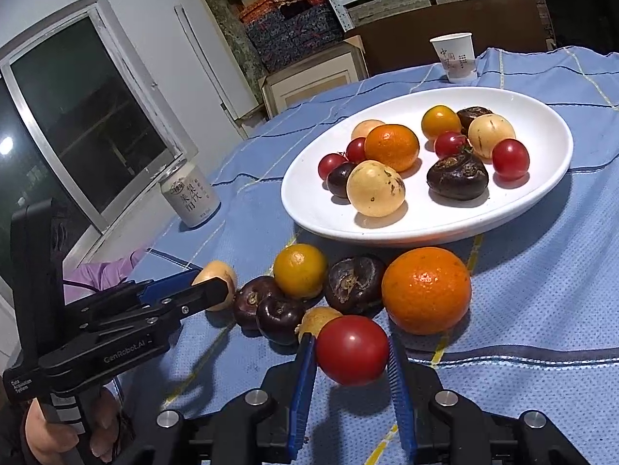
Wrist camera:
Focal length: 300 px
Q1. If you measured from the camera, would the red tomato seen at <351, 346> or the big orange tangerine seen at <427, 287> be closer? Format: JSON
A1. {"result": "red tomato"}

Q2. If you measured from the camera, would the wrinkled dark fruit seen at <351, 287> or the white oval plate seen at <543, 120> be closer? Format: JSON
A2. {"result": "wrinkled dark fruit"}

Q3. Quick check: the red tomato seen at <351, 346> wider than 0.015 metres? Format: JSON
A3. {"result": true}

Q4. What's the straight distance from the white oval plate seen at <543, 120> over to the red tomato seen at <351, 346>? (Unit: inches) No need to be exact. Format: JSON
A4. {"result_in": 10}

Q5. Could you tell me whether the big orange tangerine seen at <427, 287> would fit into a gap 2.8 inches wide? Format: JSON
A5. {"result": true}

